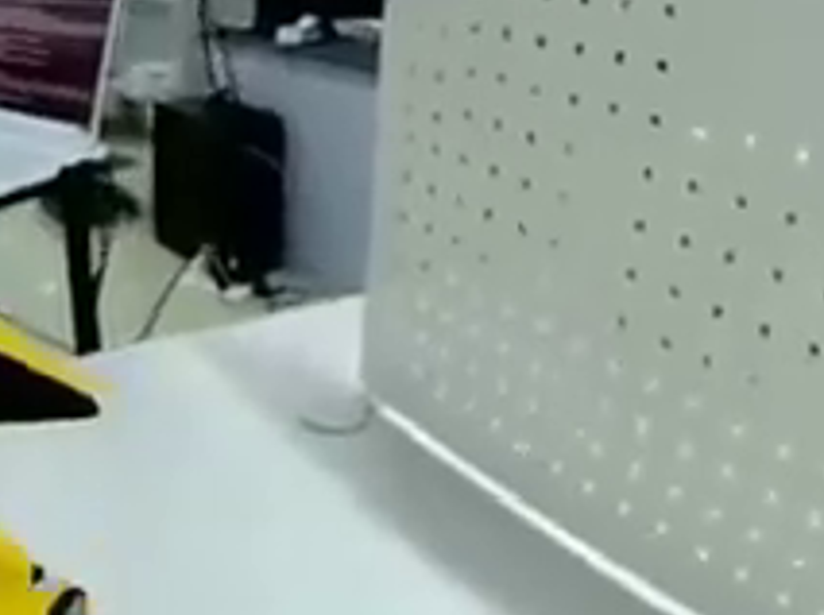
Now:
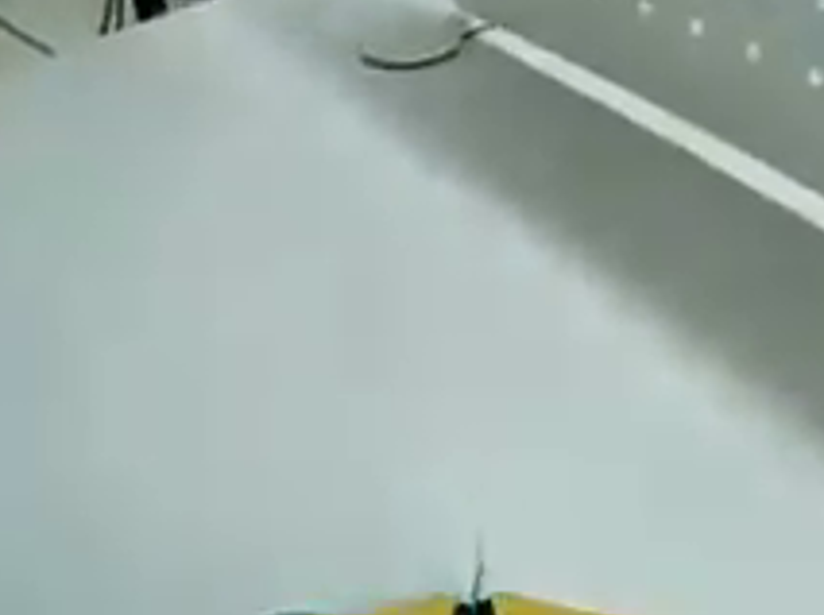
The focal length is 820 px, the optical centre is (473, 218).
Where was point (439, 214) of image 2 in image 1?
[371, 548]
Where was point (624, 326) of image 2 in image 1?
out of view
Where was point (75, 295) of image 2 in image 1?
[147, 577]
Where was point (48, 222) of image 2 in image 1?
[107, 520]
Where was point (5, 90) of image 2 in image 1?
hidden
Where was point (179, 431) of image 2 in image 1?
out of view
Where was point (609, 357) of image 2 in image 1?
out of view
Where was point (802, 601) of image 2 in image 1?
out of view
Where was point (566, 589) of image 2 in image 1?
out of view
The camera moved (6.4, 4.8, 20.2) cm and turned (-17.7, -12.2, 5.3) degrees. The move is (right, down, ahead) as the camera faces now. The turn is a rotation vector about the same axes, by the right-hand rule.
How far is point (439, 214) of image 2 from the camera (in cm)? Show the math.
Match in image 1: (371, 548)
Lens distortion: too large to triangulate
Depth ≈ 28.0 cm
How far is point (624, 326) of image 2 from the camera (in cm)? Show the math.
Match in image 1: out of view, so can't triangulate
Depth ≈ 22.7 cm
